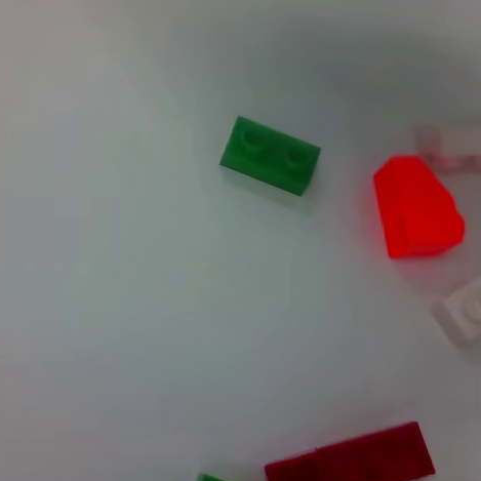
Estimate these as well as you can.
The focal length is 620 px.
Query: To carry the green block @ [262, 153] over to the bright red block @ [424, 225], should the arm head toward the right side of the frame?
Result: Yes
Query: To close the gap between the bright red block @ [424, 225] and the green block @ [262, 153] by moving only the bright red block @ [424, 225], which way should the arm slide it in the image, right or left?
Result: Left
